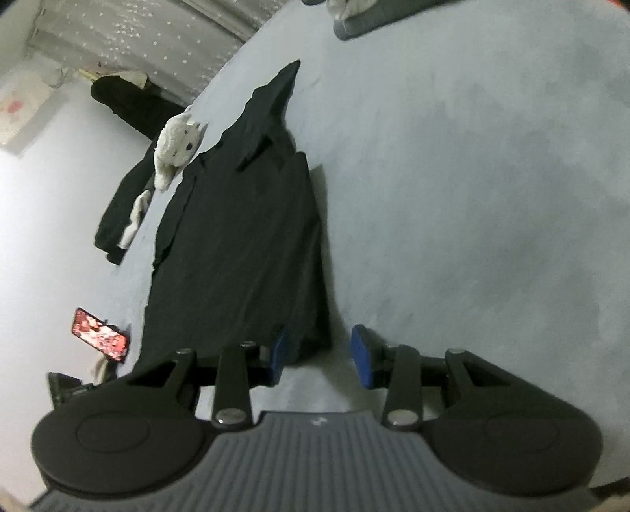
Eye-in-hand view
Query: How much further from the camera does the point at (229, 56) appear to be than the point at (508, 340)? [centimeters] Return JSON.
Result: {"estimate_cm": 189.4}
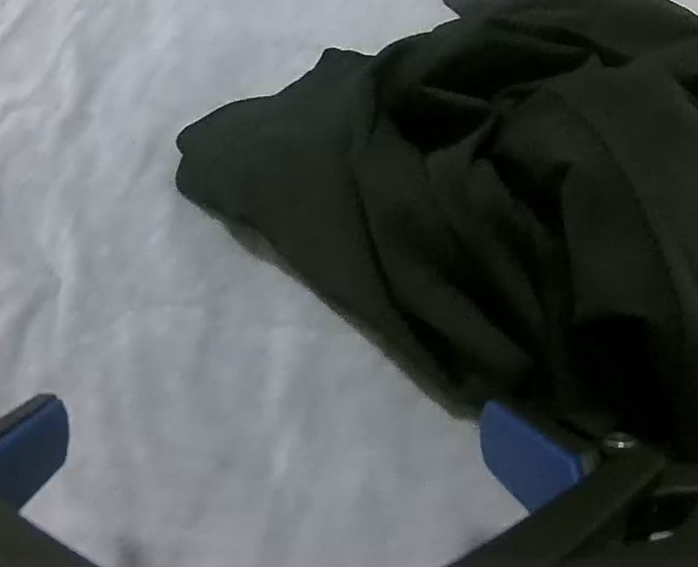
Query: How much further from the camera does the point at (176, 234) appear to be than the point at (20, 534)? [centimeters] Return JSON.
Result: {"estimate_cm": 19.1}
